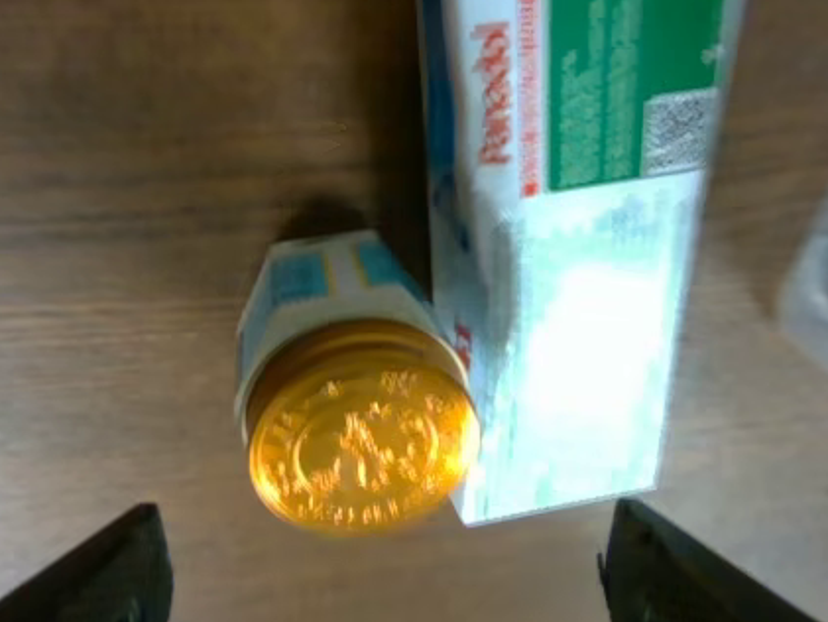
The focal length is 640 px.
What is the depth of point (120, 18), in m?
0.114
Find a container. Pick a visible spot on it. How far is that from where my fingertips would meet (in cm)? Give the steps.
Where the fingertips would meet: at (387, 537), depth ≈ 9.5 cm
Container: at (358, 424), depth ≈ 9.5 cm
Ahead = object depth − fingertip depth = 9.5 − 9.5 = 0.0 cm
Right of the fingertips ≈ -0.4 cm
Down from the fingertips ≈ -1.7 cm
Straight-line distance = √(ahead² + right² + down²) = √(0.0² + (-0.4)² + (-1.7)²) = 1.7 cm
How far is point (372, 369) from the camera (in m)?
0.094
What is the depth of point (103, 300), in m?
0.138
